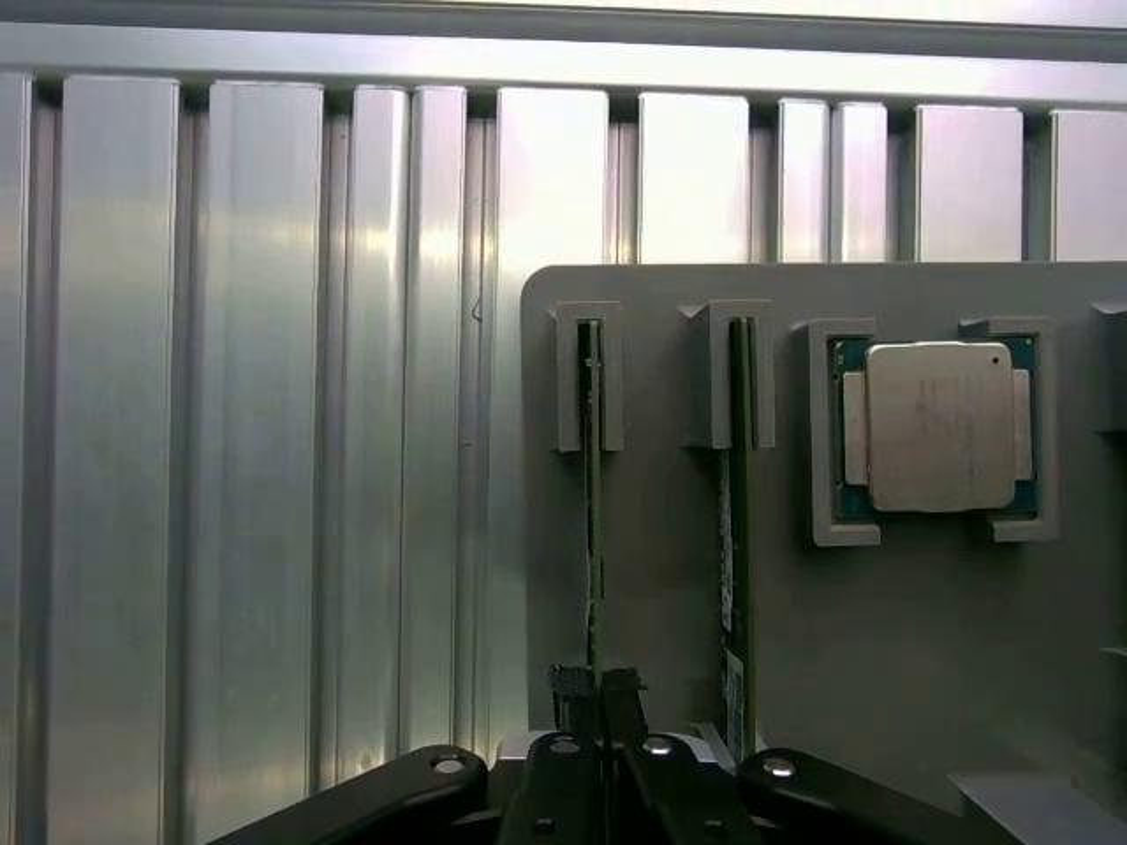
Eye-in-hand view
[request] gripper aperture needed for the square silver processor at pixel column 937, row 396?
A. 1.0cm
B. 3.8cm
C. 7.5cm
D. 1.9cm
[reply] B.
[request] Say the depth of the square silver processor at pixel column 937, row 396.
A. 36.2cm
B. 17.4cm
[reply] B.
